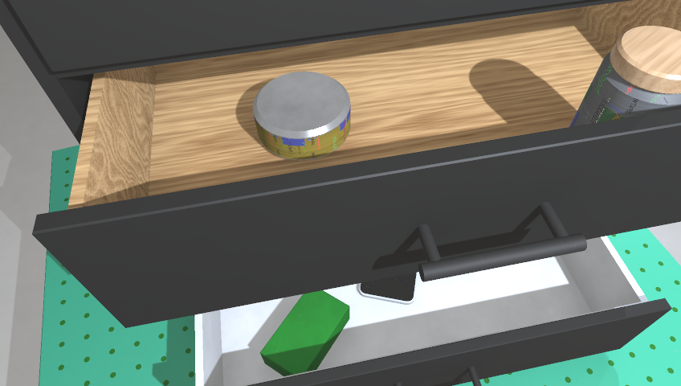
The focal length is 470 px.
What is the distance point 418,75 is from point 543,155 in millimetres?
240

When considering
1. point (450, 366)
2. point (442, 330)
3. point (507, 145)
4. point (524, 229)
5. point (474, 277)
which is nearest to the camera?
point (507, 145)

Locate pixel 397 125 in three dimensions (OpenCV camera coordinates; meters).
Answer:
(0.052, -0.062, 0.433)

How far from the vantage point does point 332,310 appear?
56.8 centimetres

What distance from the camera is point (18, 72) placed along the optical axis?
2269mm

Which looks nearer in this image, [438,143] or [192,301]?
[192,301]

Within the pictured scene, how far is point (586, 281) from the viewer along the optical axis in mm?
601

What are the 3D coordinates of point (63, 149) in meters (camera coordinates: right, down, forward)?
(-0.482, -0.075, 0.815)

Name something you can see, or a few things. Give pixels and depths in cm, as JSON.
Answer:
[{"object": "can", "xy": [303, 115], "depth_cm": 39.4}, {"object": "box", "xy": [306, 334], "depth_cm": 55.0}]

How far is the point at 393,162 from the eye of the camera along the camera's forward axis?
0.249 m

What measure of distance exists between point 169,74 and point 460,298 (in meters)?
0.445

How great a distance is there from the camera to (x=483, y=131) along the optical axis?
0.427 metres

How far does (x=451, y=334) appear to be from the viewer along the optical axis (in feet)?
1.927

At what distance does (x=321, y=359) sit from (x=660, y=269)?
0.485m

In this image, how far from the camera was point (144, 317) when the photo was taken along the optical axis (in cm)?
31.4

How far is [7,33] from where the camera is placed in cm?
26.6

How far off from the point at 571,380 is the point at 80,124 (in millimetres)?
584

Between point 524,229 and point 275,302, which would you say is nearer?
point 524,229
